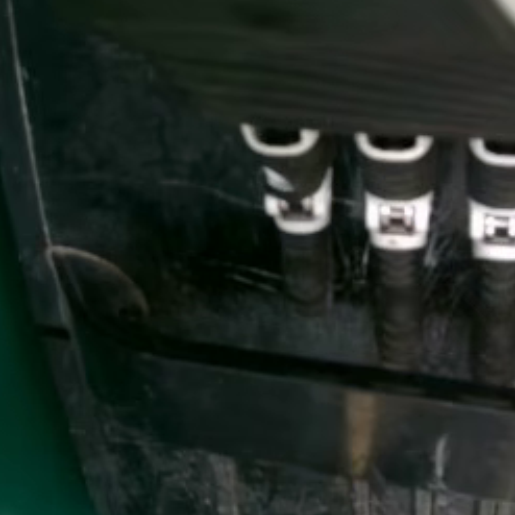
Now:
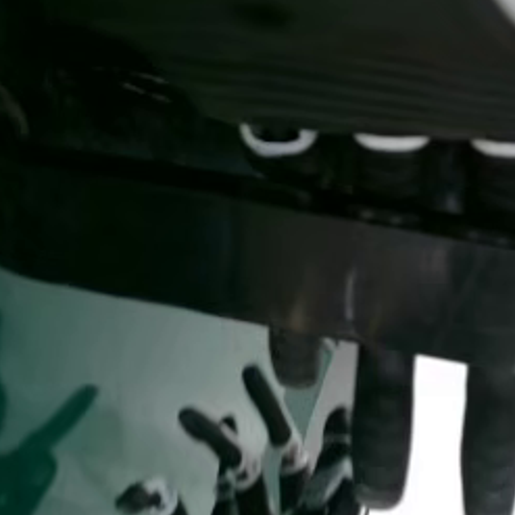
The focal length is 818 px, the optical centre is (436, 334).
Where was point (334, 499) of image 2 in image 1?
out of view
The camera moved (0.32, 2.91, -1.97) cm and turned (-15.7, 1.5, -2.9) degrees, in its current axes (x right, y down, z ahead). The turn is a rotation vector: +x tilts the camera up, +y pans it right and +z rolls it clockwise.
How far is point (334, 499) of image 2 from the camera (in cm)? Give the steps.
In image 1: out of view, so can't triangulate
Depth by eye ≈ 29.4 cm
